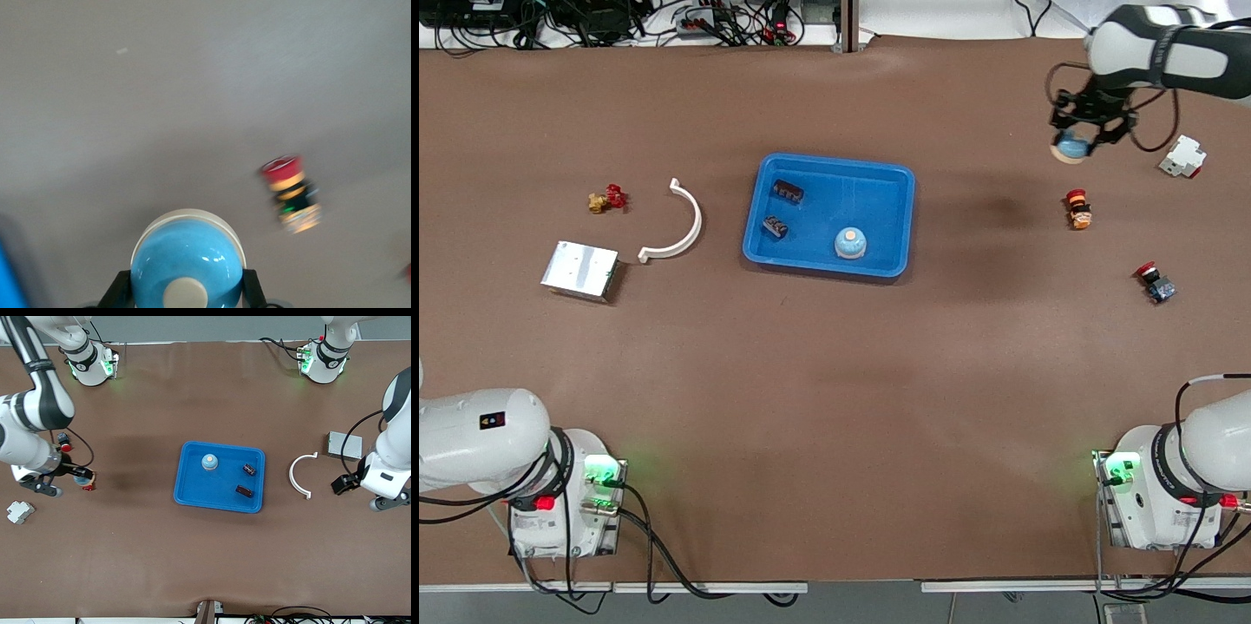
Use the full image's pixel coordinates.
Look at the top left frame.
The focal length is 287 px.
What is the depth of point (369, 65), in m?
0.283
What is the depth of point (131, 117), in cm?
31.2
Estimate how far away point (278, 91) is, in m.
0.295
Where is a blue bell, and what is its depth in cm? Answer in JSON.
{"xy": [187, 272], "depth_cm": 13.0}
